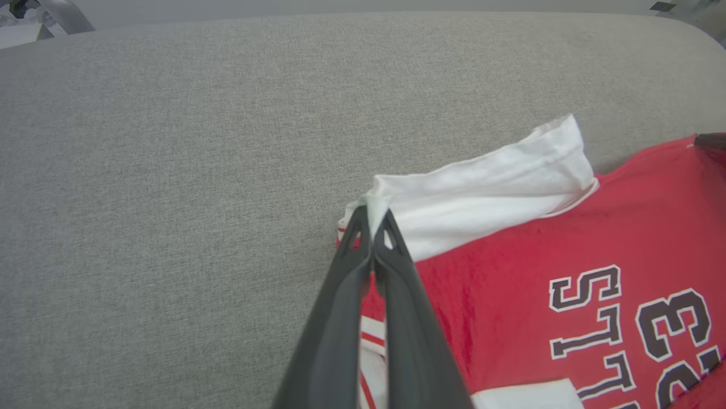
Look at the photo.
### At what distance from the camera does point (x=71, y=382) appear in cm? Answer in a sentence.
From where the picture was taken, point (x=71, y=382) is about 14.4 cm away.

### What is the distance between point (x=234, y=346) and point (x=532, y=249), measured point to point in cm? Answer in a sentence.
The vector from point (x=234, y=346) to point (x=532, y=249) has a length of 21.2 cm.

### What is the Euclidean distance between point (x=177, y=338) and point (x=513, y=332) in cm? Answer in a sentence.
From point (x=177, y=338) to point (x=513, y=332) it is 21.2 cm.

### Roughly how far is point (x=619, y=299) from point (x=71, y=382) in the actual scene in cm? Answer in a sentence.
The straight-line distance between point (x=619, y=299) and point (x=71, y=382) is 36.7 cm.

### Give the depth of point (x=234, y=346) relative to the camera. (Unit: cm) Answer in a sentence.
The depth at point (x=234, y=346) is 16.1 cm.

### Compared with point (x=619, y=299), is point (x=117, y=41) farther from the camera? True or false?
true

### is point (x=513, y=332) further away than 9 cm from cam
True or false?
true

